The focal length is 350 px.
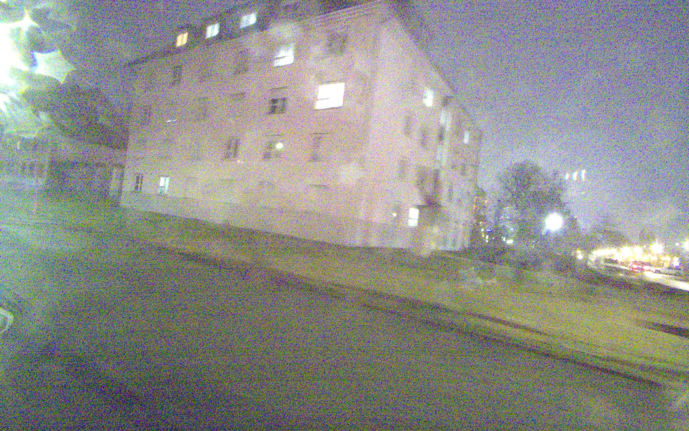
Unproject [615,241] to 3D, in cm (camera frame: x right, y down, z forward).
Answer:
(2585, 154, 3396)

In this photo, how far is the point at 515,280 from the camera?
13573mm

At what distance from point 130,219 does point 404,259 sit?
14.3 metres

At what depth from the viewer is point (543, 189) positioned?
2519 inches

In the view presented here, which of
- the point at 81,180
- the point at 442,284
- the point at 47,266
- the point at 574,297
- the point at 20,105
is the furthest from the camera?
the point at 81,180

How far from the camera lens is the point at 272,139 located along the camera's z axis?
21.0 meters

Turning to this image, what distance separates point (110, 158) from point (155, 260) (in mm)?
44788

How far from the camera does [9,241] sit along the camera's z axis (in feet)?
28.9

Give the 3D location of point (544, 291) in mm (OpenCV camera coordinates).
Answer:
(6419, 2071, 11453)

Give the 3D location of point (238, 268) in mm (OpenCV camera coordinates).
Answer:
(-2537, 996, 8376)

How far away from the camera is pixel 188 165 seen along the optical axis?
83.3ft

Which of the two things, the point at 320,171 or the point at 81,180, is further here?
the point at 81,180

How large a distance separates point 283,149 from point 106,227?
9.69m

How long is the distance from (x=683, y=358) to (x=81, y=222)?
58.0ft

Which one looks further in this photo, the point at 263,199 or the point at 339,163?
the point at 263,199

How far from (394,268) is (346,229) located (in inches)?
245

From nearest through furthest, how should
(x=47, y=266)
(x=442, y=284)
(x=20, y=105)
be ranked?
1. (x=47, y=266)
2. (x=442, y=284)
3. (x=20, y=105)

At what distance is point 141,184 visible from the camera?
2926 centimetres

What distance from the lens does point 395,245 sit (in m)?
22.0

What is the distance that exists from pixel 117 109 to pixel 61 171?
40.7 feet

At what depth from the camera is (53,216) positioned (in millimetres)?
15341

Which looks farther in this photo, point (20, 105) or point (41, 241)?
point (20, 105)

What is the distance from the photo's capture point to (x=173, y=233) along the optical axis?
13.9m
